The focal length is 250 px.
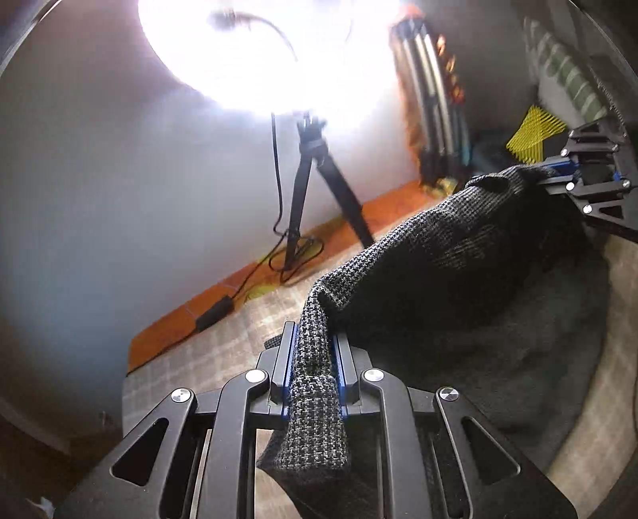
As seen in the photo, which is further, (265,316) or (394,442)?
(265,316)

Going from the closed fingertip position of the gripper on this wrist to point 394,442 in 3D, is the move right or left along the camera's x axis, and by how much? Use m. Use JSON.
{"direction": "right", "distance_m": 0.020}

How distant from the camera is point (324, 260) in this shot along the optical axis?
0.340 m

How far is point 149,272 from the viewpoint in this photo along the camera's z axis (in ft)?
1.053

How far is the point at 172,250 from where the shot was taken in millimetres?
318

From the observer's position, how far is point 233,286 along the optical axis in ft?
1.189

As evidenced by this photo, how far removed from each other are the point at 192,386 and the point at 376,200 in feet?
1.318

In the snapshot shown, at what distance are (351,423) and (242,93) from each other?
0.750ft

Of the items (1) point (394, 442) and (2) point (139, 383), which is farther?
(2) point (139, 383)

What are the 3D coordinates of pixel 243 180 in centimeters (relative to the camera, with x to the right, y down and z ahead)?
(-9.5, -11.2, 30.3)

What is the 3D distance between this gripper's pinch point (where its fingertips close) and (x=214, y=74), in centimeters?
19.7

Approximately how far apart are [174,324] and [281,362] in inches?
13.89

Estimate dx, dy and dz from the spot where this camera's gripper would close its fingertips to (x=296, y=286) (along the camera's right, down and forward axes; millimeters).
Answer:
(-24, -7, 190)

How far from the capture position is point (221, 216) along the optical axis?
0.322 meters

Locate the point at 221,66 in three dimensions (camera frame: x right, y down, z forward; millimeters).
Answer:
(-73, -155, 134)

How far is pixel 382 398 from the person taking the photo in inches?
2.58

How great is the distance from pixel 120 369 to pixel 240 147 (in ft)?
1.786

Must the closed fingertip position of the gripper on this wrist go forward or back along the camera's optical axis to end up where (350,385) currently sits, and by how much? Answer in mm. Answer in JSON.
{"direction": "back", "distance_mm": 57}

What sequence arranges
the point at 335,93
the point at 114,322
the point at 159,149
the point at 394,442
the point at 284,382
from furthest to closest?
the point at 114,322
the point at 335,93
the point at 159,149
the point at 284,382
the point at 394,442

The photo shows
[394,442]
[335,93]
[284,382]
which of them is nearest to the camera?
[394,442]

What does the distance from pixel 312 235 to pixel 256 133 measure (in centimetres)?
18.0

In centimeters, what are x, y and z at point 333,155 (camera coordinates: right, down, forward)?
(2.8, -16.0, 33.3)

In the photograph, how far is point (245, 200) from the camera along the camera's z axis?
0.322 m

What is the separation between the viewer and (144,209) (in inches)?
10.51

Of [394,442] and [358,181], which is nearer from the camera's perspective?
[394,442]

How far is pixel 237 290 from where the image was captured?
35.4cm

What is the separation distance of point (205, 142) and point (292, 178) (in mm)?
121
